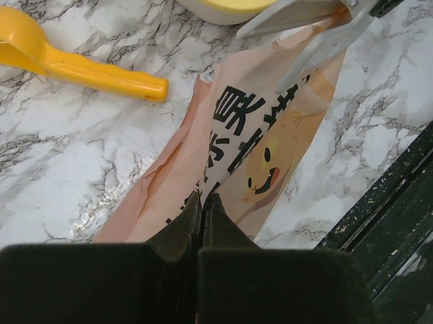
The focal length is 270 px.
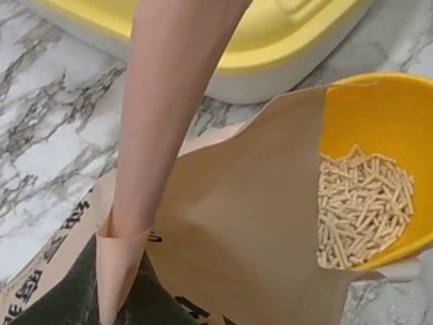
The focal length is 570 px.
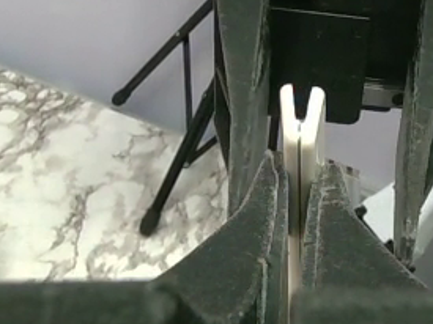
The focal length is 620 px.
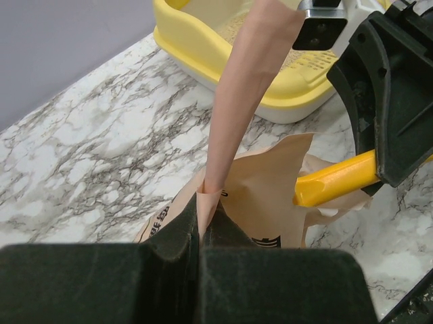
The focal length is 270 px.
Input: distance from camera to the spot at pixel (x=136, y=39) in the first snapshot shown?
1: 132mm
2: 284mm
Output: 2: 284mm
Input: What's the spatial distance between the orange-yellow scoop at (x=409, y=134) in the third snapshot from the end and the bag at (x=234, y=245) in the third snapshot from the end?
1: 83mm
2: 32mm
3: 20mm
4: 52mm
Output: 1: 83mm
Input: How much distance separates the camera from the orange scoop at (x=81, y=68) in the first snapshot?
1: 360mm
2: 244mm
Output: 2: 244mm
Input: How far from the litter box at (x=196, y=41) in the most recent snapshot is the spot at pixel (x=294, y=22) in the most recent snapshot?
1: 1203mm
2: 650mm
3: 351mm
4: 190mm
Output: 3: 351mm
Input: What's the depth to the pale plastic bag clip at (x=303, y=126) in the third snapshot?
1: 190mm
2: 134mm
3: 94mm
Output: 2: 134mm
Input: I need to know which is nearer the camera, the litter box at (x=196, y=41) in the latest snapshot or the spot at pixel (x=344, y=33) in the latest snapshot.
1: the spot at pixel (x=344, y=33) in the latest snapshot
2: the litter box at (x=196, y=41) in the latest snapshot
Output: 1: the spot at pixel (x=344, y=33) in the latest snapshot
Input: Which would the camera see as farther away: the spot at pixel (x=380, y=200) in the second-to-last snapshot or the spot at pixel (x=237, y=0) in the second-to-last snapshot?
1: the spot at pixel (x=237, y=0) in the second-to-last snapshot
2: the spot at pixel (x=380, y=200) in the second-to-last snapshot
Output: 2: the spot at pixel (x=380, y=200) in the second-to-last snapshot
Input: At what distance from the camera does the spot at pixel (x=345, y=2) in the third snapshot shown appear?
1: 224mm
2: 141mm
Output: 1: 224mm
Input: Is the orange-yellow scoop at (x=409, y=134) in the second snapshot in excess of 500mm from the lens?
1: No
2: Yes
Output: 1: No
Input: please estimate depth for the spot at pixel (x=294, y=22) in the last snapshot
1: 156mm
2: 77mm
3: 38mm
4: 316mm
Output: 2: 77mm
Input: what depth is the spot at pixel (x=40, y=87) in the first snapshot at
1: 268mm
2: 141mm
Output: 1: 268mm
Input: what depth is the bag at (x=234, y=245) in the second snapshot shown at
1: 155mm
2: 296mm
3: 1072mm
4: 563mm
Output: 1: 155mm
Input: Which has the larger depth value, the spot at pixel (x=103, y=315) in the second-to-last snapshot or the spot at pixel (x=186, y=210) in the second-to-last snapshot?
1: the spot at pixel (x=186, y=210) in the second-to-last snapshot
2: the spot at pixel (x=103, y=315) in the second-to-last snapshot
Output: 1: the spot at pixel (x=186, y=210) in the second-to-last snapshot
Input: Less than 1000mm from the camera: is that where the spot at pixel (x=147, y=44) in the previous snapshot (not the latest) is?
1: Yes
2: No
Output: 1: Yes
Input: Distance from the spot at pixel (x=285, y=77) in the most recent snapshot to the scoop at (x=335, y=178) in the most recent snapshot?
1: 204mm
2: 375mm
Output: 1: 204mm
